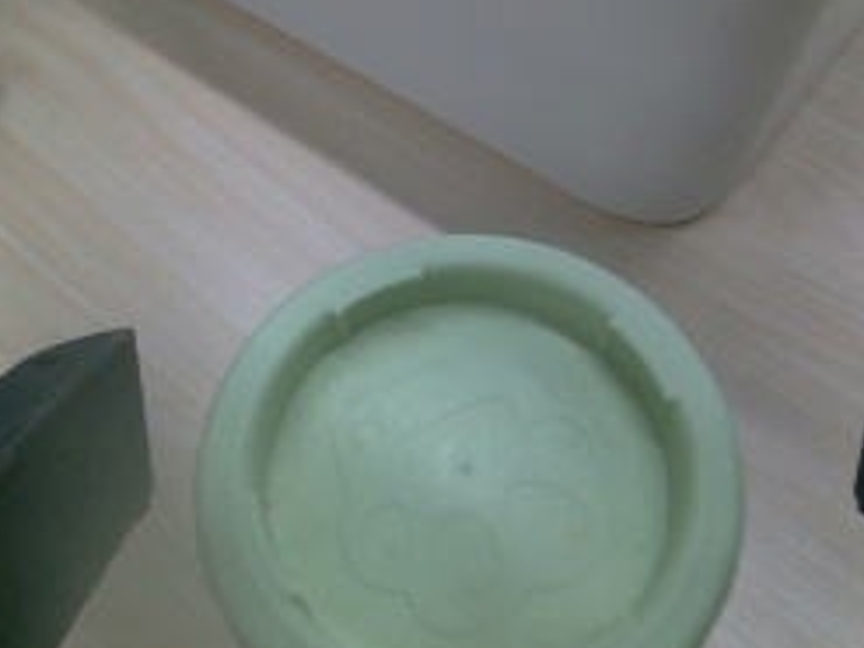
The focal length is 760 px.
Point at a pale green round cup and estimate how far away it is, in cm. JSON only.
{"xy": [473, 474], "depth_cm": 11.8}
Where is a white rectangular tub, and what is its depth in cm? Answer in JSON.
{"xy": [610, 22], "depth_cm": 16.8}
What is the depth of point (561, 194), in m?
0.23
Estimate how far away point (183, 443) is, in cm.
19.5
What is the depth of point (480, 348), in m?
0.13
